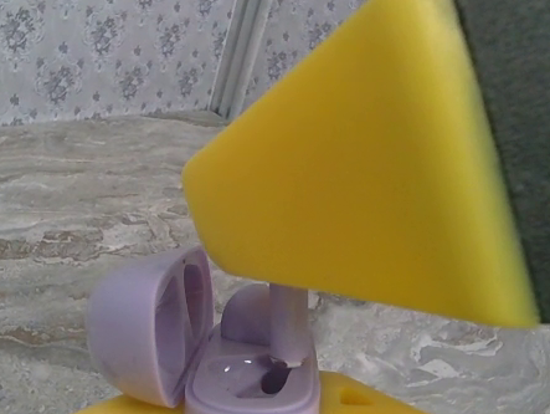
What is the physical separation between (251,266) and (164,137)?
61.0cm

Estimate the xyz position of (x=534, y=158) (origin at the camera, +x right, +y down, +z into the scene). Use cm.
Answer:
(2.1, -0.4, 4.0)

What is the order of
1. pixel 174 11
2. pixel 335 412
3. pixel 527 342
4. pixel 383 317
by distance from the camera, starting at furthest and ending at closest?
pixel 174 11 → pixel 527 342 → pixel 383 317 → pixel 335 412

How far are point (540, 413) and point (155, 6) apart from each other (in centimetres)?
63.7

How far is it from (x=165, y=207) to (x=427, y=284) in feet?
1.52

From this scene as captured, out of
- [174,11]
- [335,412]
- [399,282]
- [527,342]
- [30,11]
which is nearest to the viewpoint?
[399,282]

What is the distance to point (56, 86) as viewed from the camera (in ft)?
1.96

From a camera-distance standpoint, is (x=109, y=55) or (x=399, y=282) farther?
(x=109, y=55)

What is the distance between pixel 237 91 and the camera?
848 mm

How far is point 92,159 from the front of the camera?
52.5cm

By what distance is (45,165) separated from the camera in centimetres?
48.2

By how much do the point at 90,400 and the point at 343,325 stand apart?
222 millimetres

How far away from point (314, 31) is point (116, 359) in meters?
0.75

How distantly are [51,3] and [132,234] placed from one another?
30.9cm

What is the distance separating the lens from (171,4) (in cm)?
68.4

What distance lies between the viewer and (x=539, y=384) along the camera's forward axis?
0.44 meters

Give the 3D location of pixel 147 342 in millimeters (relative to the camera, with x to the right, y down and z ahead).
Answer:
(-17, 18, 62)

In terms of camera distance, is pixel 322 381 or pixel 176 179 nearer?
pixel 322 381

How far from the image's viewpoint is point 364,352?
0.40 m

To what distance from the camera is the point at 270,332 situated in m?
0.08

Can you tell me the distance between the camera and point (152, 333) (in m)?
0.06

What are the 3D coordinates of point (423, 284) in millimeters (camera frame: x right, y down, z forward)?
(13, 7, 45)

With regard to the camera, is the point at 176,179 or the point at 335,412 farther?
the point at 176,179
